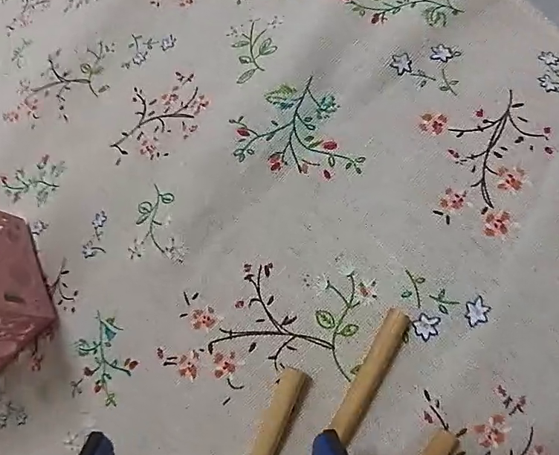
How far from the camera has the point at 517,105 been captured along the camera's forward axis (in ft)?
0.52

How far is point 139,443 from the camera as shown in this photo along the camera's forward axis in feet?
0.55

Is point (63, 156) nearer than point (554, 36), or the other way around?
point (554, 36)

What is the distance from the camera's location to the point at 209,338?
17.2cm

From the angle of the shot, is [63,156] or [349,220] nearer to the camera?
[349,220]

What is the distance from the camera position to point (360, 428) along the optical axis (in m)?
0.14

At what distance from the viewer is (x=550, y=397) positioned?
126 millimetres

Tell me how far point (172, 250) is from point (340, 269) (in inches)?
2.82

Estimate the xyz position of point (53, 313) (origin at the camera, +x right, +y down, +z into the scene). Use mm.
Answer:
(-112, 39, 204)

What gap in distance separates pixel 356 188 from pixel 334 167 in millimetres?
13

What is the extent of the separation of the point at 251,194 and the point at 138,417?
104 millimetres

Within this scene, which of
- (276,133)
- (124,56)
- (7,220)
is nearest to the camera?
(276,133)

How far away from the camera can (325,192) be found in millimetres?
175

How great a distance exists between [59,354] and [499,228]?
200 mm

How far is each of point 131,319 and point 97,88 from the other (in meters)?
0.14

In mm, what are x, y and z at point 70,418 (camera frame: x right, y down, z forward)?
(-98, 87, 184)

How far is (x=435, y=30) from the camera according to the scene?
0.18 meters

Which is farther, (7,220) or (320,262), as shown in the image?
(7,220)

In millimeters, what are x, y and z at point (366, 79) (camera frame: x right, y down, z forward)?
(37, -62, 182)

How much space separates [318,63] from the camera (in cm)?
19.0

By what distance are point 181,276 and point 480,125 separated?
5.30 inches

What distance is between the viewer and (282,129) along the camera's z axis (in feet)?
0.61

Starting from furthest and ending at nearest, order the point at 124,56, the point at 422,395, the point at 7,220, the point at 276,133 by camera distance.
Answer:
the point at 124,56 → the point at 7,220 → the point at 276,133 → the point at 422,395
